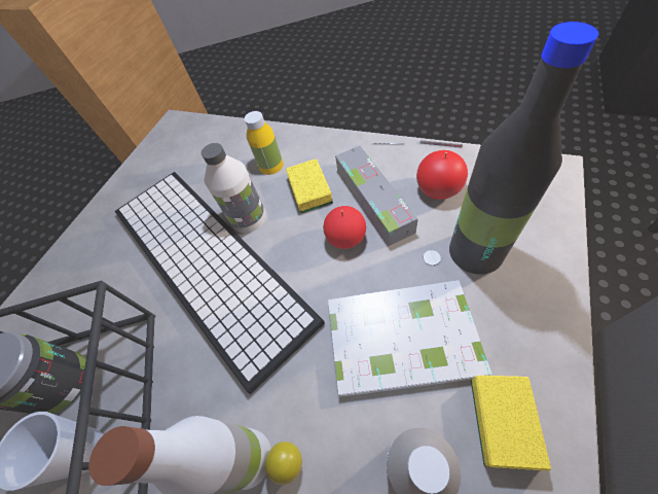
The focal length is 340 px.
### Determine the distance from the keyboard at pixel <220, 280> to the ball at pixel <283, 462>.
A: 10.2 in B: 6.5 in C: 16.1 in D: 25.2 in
A: 10.2 in

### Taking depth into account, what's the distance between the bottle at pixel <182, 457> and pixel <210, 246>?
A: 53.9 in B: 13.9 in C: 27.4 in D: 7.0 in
B: 13.9 in

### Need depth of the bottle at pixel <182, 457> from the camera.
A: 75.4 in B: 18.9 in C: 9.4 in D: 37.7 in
C: 9.4 in

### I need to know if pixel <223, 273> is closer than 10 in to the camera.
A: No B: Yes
A: No

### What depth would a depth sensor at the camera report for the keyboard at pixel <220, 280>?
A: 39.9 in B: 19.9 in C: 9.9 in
B: 19.9 in

